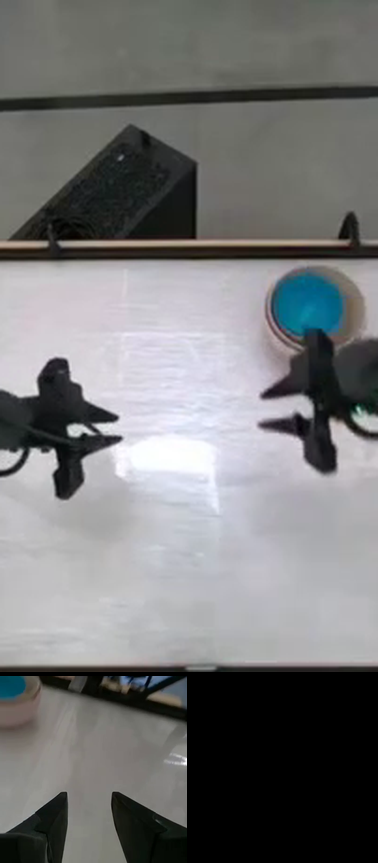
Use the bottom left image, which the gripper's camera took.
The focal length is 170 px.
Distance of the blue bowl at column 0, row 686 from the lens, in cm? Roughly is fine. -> 39 cm
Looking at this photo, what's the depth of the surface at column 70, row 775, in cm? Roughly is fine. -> 40 cm
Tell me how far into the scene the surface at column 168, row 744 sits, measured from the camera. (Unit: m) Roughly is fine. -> 0.57 m
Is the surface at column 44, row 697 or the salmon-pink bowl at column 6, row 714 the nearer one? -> the salmon-pink bowl at column 6, row 714
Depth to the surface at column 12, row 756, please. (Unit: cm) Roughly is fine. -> 39 cm
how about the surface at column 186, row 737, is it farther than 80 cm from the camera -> no
